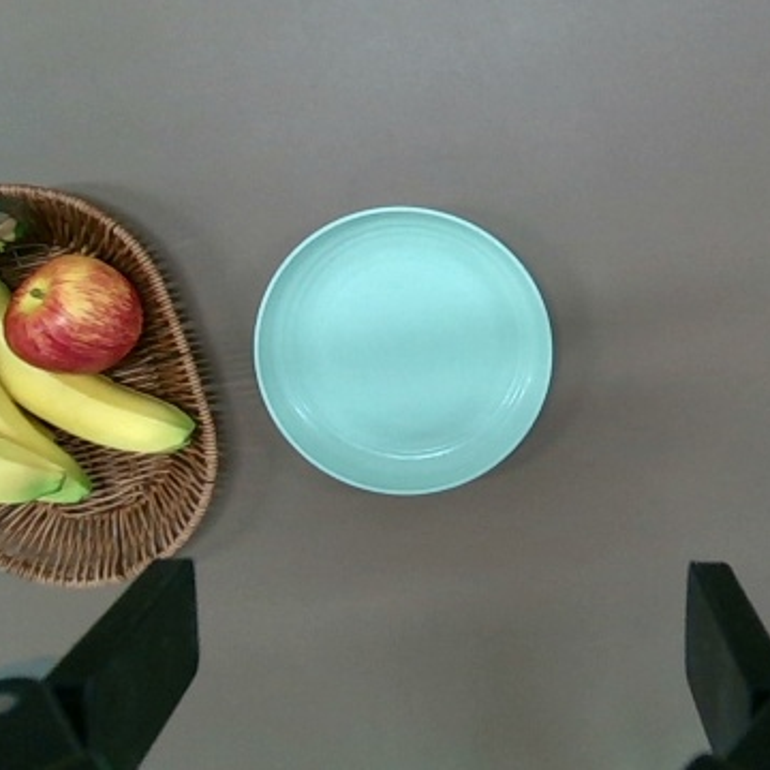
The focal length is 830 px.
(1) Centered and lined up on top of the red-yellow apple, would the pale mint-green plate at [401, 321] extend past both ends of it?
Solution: Yes.
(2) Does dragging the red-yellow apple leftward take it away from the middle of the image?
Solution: Yes.
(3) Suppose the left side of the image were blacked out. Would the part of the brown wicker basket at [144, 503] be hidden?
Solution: Yes.
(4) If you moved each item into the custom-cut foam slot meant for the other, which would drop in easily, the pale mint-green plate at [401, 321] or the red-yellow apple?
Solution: The red-yellow apple.
